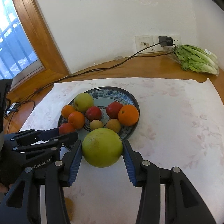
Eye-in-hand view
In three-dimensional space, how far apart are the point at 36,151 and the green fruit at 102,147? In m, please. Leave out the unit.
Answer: 0.079
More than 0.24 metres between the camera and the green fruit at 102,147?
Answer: no
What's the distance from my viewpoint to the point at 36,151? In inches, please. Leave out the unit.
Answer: 3.7
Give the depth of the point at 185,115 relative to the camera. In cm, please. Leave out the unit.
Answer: 18.0
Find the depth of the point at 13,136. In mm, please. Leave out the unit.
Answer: 119
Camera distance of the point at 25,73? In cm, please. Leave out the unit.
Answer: 45.7
